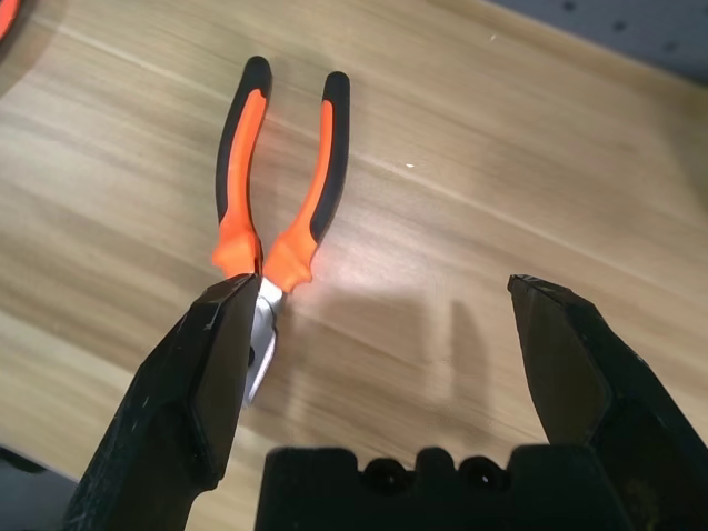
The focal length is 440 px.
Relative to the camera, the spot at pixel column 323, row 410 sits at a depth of 7.7 in.
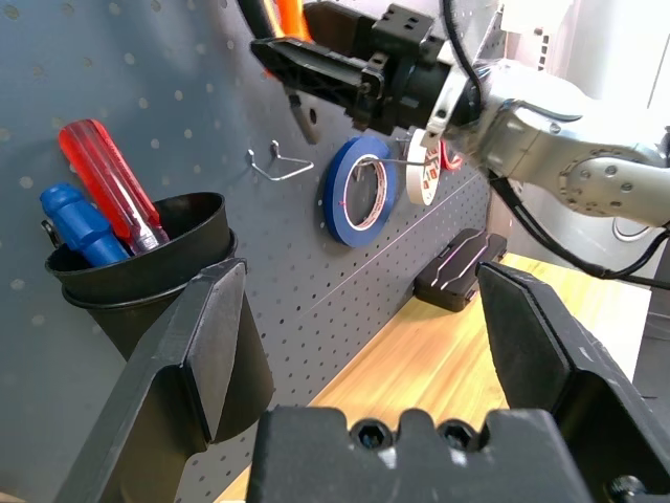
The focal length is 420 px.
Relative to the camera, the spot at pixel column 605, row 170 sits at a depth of 8.7 in.
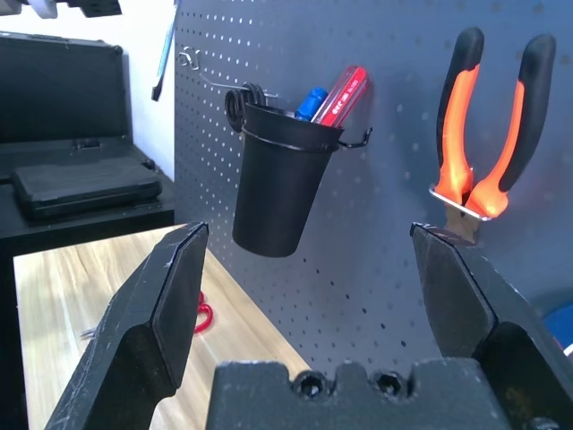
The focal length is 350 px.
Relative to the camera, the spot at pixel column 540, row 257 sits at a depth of 8.8 in.
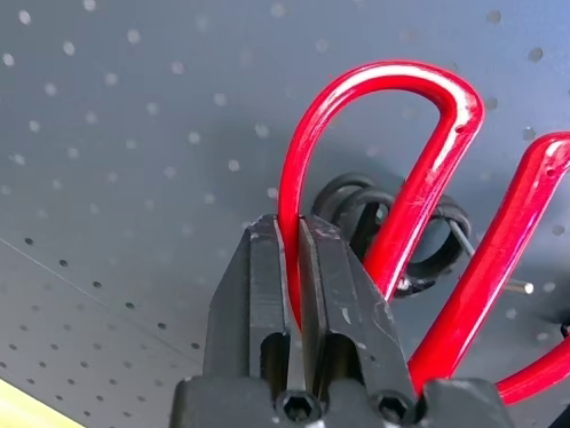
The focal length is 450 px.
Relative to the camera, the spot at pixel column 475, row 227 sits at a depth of 9.3 in.
